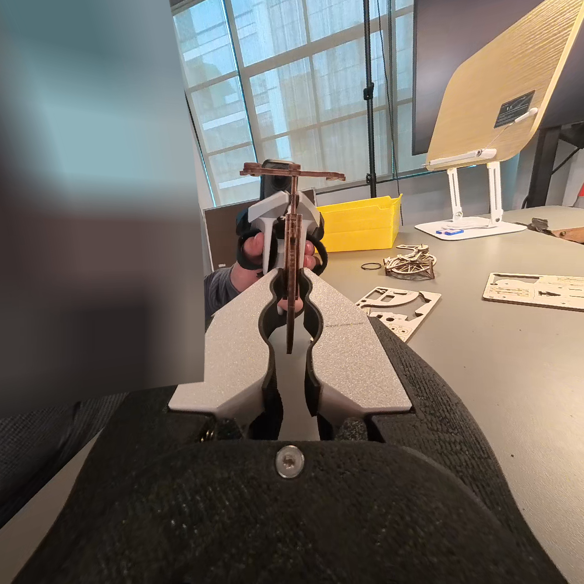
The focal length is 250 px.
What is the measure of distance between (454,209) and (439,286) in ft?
1.504

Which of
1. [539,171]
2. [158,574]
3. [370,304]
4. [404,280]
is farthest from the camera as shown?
[539,171]

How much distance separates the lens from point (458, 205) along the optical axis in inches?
26.49

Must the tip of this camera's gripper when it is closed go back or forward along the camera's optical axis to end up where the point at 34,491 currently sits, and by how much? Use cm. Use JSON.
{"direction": "forward", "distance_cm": 6.1}

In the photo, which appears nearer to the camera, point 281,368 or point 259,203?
point 259,203

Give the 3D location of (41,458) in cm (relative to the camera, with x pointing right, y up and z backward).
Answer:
(-22.2, -14.8, -21.7)

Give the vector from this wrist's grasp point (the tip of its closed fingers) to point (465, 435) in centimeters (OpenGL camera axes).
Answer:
(4.2, -4.7, 9.5)

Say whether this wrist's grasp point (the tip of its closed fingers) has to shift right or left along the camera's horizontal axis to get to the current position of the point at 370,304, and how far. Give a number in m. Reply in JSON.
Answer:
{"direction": "right", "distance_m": 0.107}

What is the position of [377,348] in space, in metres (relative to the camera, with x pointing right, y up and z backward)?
(0.028, -0.019, -0.082)

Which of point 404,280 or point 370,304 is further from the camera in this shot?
point 404,280

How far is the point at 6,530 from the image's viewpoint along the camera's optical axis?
15.3 centimetres

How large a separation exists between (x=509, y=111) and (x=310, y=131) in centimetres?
269.9

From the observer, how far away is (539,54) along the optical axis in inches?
15.77

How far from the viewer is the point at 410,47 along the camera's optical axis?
224.9 centimetres

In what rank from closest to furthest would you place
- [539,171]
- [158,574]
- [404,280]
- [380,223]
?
[158,574], [404,280], [380,223], [539,171]

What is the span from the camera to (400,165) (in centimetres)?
262.6

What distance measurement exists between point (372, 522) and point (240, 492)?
2.4 centimetres

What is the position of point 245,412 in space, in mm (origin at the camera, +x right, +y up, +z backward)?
(-13, -34, -69)

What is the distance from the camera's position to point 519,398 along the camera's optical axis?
173 mm

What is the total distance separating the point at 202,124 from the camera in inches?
116.94

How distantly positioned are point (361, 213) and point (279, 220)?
419 millimetres

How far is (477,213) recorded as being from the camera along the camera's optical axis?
8.360 feet

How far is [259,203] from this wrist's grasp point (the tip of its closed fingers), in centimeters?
6.9

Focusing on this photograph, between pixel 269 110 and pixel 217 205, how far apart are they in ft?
4.223

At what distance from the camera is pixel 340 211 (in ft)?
1.886

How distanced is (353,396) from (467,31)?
1.786 m

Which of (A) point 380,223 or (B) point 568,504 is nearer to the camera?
(B) point 568,504
